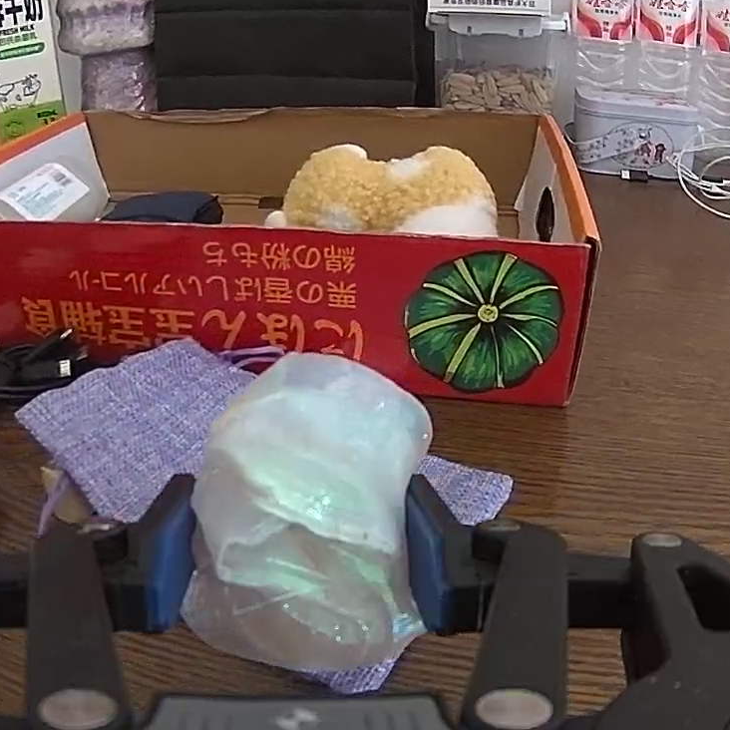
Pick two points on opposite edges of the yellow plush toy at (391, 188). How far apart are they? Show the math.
Actual size ~ 9.7 cm
Endpoints: (290, 184), (493, 193)
Apparent size = sqrt((493 - 290)**2 + (193 - 184)**2) = 203 px
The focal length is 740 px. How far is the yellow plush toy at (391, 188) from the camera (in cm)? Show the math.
Distance = focal length * actual size / apparent size = 740 * 9.7 / 203 = 35.4 cm
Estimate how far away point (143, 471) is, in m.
0.227
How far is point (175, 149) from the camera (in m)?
0.507
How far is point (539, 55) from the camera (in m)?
0.565
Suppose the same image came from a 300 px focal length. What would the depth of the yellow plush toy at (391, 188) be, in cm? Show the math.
Distance = focal length * actual size / apparent size = 300 * 9.7 / 203 = 14.3 cm
